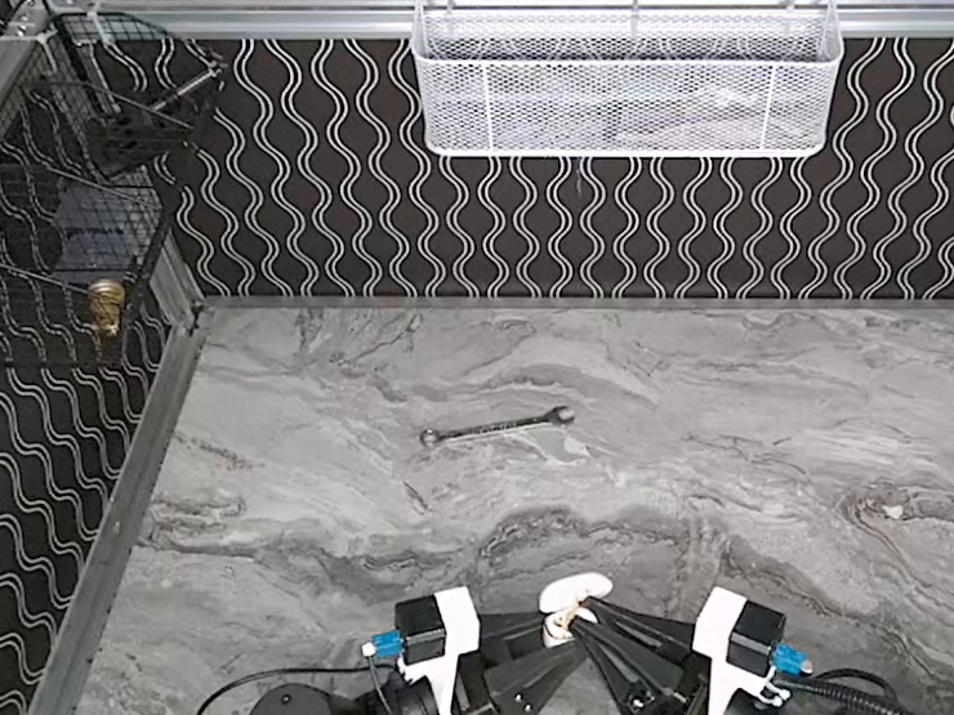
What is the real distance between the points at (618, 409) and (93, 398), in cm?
58.6
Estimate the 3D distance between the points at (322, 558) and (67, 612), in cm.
28.2
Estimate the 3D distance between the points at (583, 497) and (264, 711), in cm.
50.6
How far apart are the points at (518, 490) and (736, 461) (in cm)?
24.6
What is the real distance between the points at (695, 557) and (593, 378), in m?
0.27
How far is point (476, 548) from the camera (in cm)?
101.0
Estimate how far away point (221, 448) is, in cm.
108.9
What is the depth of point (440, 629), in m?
0.58
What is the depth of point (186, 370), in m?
1.19
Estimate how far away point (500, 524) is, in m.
1.03
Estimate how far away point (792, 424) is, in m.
1.11
